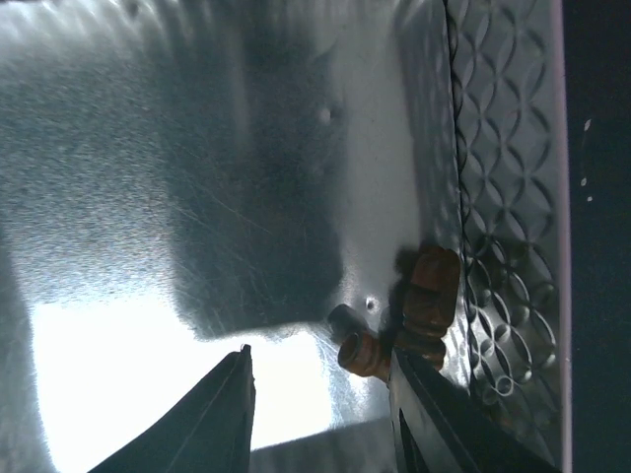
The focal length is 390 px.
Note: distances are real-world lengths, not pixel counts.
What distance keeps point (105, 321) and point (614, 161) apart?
185 mm

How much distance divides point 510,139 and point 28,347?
0.153 m

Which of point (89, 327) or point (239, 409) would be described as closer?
point (239, 409)

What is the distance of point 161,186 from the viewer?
117 millimetres

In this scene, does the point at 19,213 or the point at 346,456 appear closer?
the point at 19,213

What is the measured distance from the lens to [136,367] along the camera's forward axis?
124 mm

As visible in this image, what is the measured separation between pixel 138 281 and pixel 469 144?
0.367 feet

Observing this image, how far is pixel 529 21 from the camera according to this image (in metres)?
0.088

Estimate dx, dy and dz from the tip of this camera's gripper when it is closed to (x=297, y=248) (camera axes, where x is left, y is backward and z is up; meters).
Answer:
(0.007, -0.030, 0.030)

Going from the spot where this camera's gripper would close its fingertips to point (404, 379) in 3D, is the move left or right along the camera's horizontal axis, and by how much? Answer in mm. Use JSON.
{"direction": "right", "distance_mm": 17}

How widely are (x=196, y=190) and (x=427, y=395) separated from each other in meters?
0.087

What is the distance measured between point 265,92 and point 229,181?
0.097 feet

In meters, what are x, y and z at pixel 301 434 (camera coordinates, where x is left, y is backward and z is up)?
(0.004, -0.136, -0.070)

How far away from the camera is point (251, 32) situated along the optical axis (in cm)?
11.5

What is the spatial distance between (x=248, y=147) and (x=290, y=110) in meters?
0.017

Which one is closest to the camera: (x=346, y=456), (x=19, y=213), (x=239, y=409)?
(x=239, y=409)

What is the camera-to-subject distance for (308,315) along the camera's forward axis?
13.0 centimetres

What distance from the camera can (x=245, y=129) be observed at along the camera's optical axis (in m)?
0.118

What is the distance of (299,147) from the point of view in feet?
0.399

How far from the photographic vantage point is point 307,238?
0.126 meters

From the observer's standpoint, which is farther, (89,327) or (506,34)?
(89,327)

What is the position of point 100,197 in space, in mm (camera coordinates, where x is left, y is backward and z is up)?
(64, -115, 12)

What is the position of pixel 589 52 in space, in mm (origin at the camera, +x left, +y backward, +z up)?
(-97, -133, 64)

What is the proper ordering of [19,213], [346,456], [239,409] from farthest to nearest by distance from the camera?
[346,456], [19,213], [239,409]

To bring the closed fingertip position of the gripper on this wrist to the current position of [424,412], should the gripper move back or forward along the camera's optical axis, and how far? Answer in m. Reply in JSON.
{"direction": "back", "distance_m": 0.027}

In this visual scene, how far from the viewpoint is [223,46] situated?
0.375 ft

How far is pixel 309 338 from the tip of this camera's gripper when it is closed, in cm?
3.6
